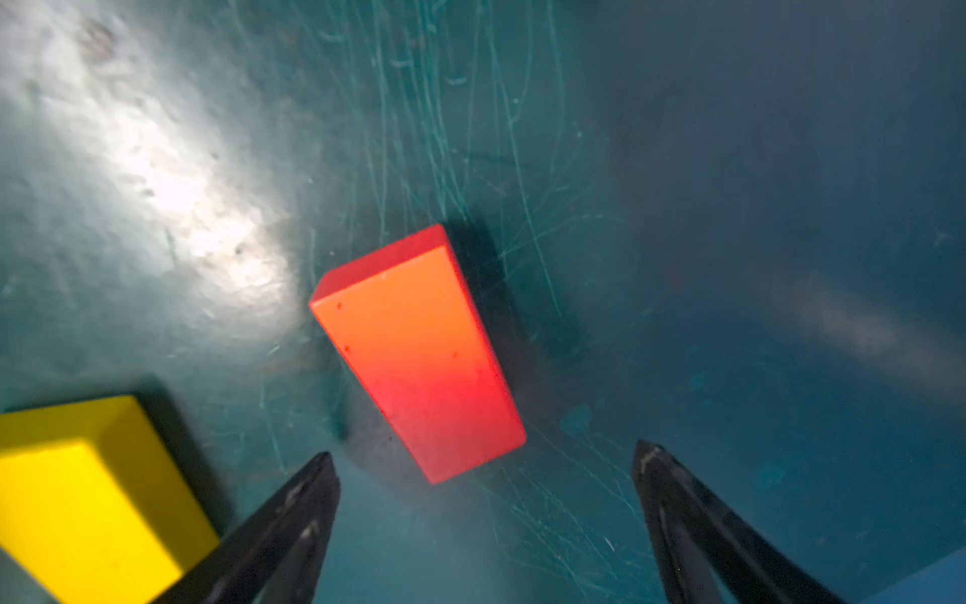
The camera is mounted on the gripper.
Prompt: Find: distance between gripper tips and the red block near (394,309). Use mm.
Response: 58

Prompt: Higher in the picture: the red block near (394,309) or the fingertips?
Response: the red block near (394,309)

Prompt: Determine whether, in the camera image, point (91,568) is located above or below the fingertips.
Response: below

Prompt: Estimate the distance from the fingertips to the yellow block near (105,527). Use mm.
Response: 95

